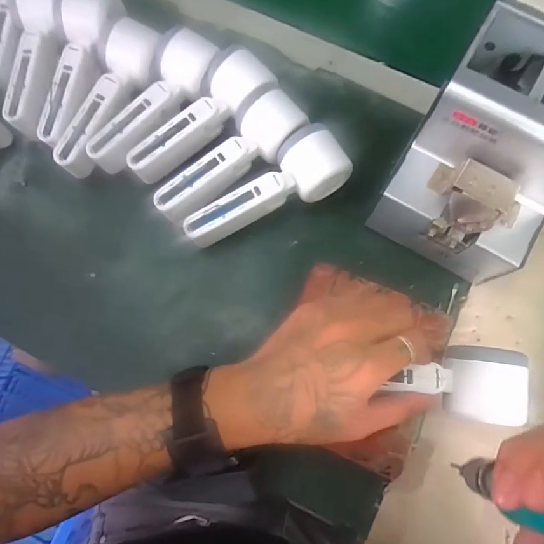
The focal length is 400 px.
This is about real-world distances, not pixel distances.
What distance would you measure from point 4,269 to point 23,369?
77.3 cm

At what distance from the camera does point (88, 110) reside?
38.7 cm

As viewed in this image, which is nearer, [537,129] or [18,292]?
[537,129]

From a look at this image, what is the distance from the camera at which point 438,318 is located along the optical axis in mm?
344

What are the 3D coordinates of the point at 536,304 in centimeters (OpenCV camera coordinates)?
(25.0, 3.0, 37.8)

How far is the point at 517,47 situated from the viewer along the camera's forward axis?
0.311m

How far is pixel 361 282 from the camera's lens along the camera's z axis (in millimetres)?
354

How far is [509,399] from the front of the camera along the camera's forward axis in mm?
292

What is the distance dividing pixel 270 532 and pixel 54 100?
49.8cm

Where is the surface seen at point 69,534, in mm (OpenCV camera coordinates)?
(-319, 415, 625)

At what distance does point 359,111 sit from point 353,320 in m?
0.251

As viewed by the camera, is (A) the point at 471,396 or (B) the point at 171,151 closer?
(A) the point at 471,396

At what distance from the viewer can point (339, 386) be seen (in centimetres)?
25.1

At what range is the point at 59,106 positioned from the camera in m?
0.386

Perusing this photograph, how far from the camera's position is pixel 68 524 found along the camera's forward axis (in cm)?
62.3

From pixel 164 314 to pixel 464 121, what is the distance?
0.306 m

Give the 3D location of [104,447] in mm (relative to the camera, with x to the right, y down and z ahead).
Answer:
(-110, 115, 261)

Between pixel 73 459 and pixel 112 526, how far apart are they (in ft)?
0.906

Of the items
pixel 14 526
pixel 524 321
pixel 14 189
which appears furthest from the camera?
pixel 14 189

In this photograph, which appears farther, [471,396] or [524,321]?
[524,321]

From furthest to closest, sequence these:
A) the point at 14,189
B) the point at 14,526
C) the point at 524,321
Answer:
1. the point at 14,189
2. the point at 524,321
3. the point at 14,526

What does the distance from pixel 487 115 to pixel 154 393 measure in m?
0.304

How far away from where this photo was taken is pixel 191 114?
387 mm
